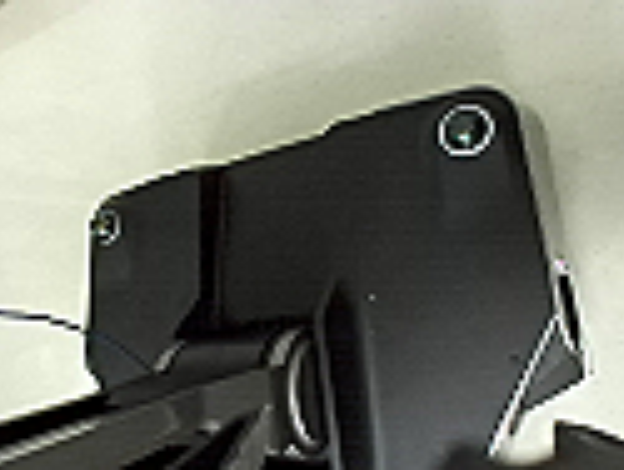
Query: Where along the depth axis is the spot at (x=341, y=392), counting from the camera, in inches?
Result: Looking through the camera, the spot at (x=341, y=392) is about 18.0 inches away.
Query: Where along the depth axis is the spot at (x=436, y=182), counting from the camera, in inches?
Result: Looking through the camera, the spot at (x=436, y=182) is about 18.2 inches away.
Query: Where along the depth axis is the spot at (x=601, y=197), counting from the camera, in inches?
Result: Looking through the camera, the spot at (x=601, y=197) is about 24.8 inches away.
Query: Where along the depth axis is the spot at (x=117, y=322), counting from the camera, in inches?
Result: Looking through the camera, the spot at (x=117, y=322) is about 26.2 inches away.
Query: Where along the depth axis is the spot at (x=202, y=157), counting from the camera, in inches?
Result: Looking through the camera, the spot at (x=202, y=157) is about 38.4 inches away.
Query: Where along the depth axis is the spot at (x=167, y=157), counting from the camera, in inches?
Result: Looking through the camera, the spot at (x=167, y=157) is about 40.2 inches away.
